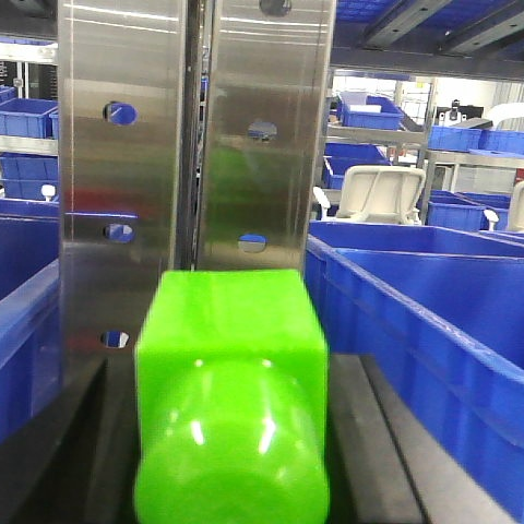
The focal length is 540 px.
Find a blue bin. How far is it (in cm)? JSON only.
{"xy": [479, 348], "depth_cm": 26.7}
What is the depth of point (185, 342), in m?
0.090
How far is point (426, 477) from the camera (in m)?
0.077
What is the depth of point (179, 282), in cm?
11.3
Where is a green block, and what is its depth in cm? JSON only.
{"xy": [231, 352], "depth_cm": 8.8}
